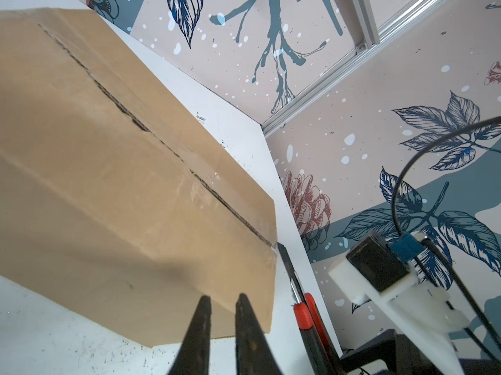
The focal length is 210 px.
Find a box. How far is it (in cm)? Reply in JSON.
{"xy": [85, 190], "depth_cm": 10.3}
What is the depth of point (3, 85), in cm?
9.5
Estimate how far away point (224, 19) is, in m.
0.541
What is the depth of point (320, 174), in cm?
70.7
